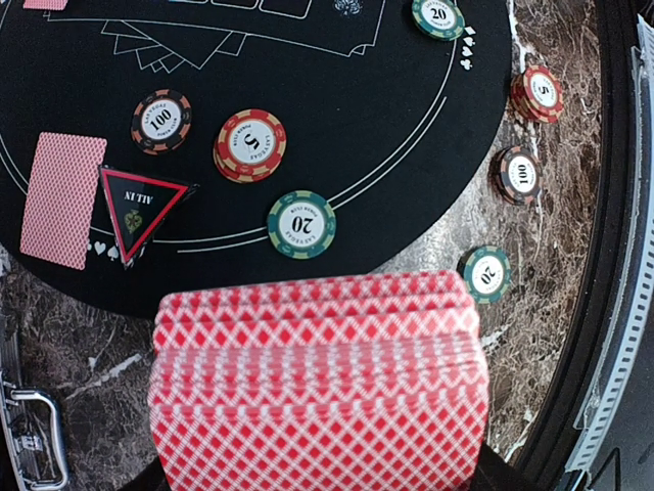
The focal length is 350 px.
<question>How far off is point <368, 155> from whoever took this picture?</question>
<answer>21.1 cm.</answer>
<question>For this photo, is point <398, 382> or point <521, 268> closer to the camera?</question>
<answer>Point <398, 382>.</answer>
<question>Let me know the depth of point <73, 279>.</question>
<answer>19.7 cm.</answer>
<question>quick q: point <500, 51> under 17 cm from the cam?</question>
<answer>No.</answer>
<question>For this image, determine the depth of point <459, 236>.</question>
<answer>22.2 cm.</answer>
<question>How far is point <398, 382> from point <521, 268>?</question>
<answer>22.1 cm.</answer>
